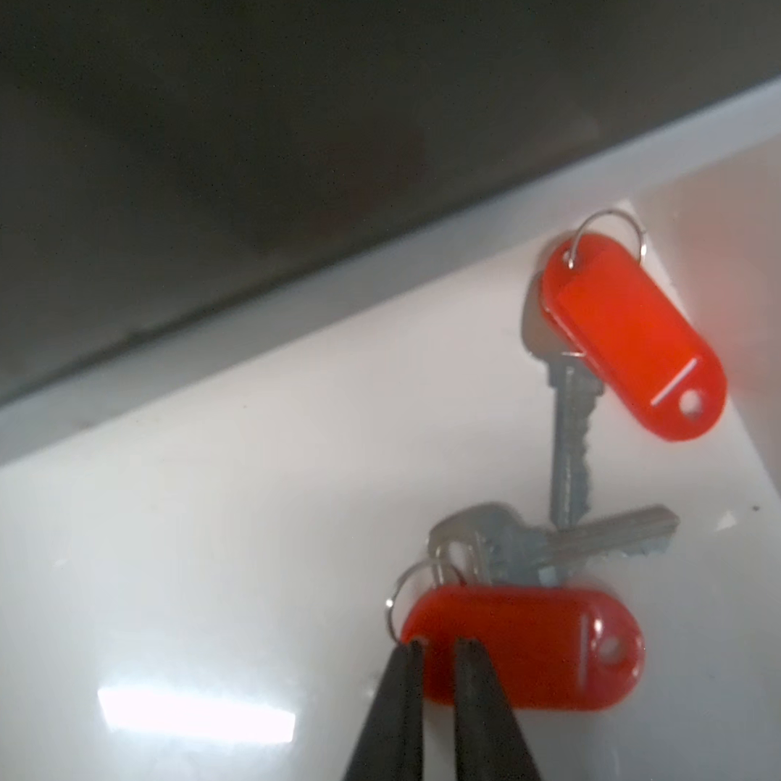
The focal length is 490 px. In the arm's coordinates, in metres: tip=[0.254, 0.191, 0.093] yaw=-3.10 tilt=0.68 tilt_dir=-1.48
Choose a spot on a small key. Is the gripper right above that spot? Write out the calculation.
Small key: pixel (514, 553)
Where the gripper would land: (429, 662)
Error right in the picture ≈ 0.019 m
Error up in the picture ≈ 0.018 m
Picture right, in the arm's axes = (cos(yaw), sin(yaw)) = (cos(-3.10), sin(-3.10)) = (-0.999, -0.042)
Picture up, in the arm's axes = (-sin(yaw), cos(yaw)) = (0.042, -0.999)
Move = error right × picture right + error up × picture up = 0.019 × (-0.999, -0.042) + 0.018 × (0.042, -0.999) = (-0.018, -0.019) m
Target = tip + move = (0.254, 0.191) + (-0.018, -0.019) = (0.236, 0.172) m
Distance to move = √((-0.018)² + (-0.019)²) = 0.026 m
Lined up (within 0.02 m)? 0.026 ≥ 0.02, so no
